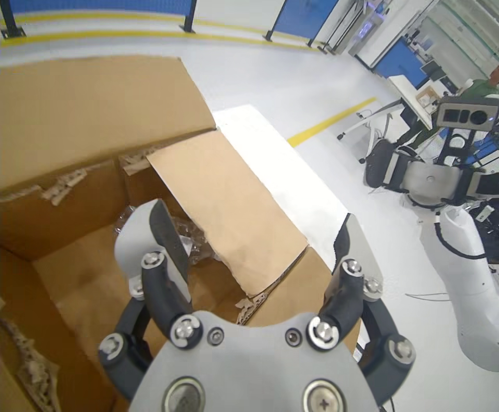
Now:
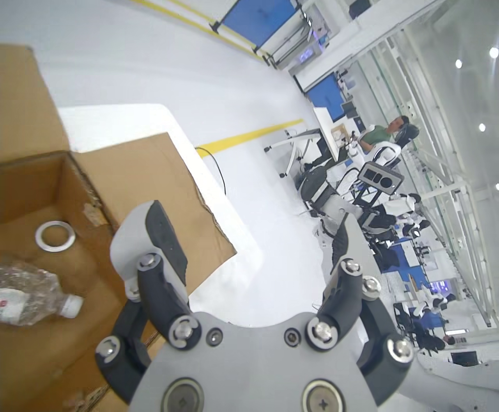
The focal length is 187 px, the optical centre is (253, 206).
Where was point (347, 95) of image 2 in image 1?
[425, 56]
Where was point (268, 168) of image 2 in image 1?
[345, 156]
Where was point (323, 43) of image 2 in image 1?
[382, 10]
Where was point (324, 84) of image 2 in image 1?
[393, 52]
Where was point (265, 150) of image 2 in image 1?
[338, 137]
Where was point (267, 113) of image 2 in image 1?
[334, 100]
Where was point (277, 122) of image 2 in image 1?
[347, 107]
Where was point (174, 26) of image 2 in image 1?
[233, 49]
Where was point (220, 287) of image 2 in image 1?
[327, 256]
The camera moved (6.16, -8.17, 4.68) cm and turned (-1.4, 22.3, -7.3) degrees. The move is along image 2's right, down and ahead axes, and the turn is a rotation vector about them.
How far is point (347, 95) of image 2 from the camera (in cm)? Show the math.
Same point in image 1: (425, 56)
Lens distortion: too large to triangulate
Depth by eye ≈ 512.4 cm
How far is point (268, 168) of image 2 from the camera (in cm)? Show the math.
Same point in image 1: (345, 156)
Lens distortion: small
Corrected for the turn = (345, 156) rotated by (1.4, -22.3, 7.3) degrees = (271, 163)
Shift in y = 163 − 168 = -5 px, too small to triangulate
Depth by eye ≈ 232.5 cm
